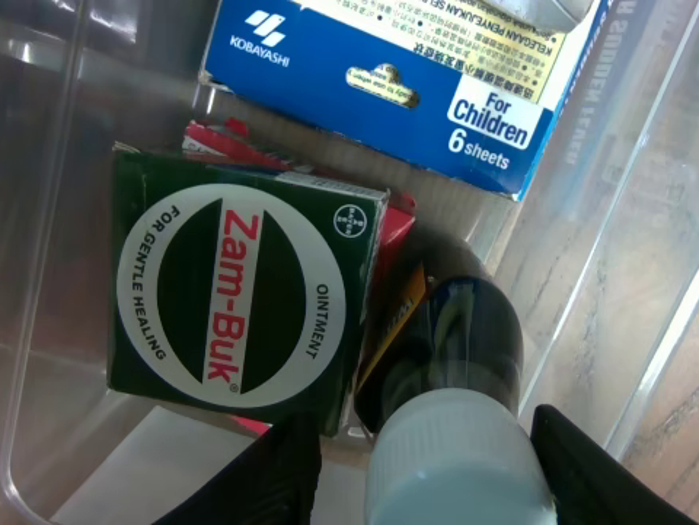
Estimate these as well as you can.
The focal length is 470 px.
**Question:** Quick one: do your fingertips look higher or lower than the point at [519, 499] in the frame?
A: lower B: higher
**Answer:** B

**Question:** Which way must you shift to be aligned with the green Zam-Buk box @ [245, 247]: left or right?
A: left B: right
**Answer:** A

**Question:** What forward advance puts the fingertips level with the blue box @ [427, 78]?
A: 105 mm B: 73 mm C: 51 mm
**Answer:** B

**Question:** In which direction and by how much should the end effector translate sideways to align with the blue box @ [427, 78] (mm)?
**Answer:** right 5 mm

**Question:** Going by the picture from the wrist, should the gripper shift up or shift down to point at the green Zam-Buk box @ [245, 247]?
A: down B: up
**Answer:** B

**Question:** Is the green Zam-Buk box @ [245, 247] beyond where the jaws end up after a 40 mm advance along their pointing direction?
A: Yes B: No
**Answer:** B

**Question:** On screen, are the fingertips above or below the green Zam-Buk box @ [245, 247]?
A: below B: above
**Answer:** A

